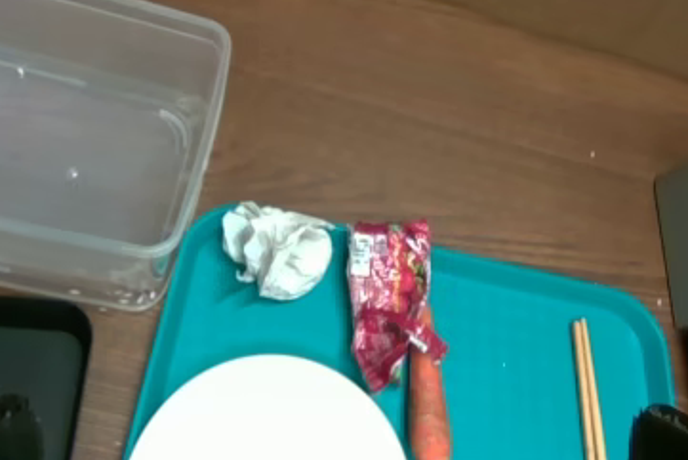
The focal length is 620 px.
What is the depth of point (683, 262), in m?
0.566
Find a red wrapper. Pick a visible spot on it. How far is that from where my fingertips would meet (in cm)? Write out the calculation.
Where the fingertips would meet: pixel (330, 429), depth ≈ 9.5 cm
Red wrapper: pixel (387, 247), depth ≈ 47.6 cm
Ahead = object depth - fingertip depth = 47.6 - 9.5 = 38.1 cm
Right of the fingertips ≈ 4.0 cm
Down from the fingertips ≈ -0.5 cm
Distance = √(ahead² + right² + down²) = √(38.1² + 4.0² + (-0.5)²) = 38.3 cm
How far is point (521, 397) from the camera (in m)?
0.483
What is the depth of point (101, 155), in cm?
48.3
